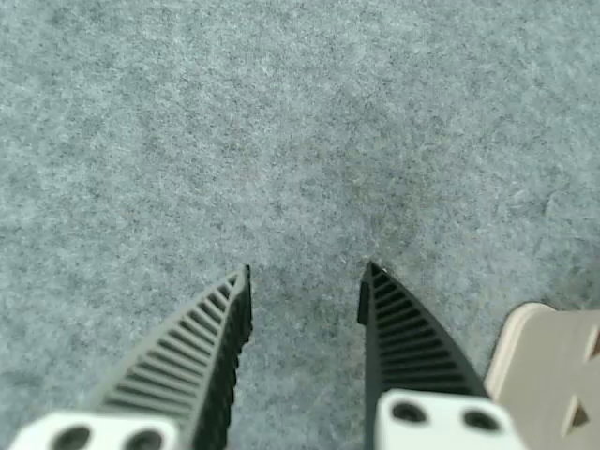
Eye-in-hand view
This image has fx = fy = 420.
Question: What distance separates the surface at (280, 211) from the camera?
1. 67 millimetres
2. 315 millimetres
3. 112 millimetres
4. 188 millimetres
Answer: 4. 188 millimetres

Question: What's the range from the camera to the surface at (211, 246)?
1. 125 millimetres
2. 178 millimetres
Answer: 2. 178 millimetres

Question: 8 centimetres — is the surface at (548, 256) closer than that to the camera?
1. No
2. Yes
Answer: 1. No

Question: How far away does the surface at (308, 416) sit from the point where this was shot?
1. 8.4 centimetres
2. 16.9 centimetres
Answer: 2. 16.9 centimetres

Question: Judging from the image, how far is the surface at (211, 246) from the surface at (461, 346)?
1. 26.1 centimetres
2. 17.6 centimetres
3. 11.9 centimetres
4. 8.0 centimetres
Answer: 3. 11.9 centimetres

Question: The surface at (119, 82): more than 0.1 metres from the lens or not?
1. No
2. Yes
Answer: 2. Yes

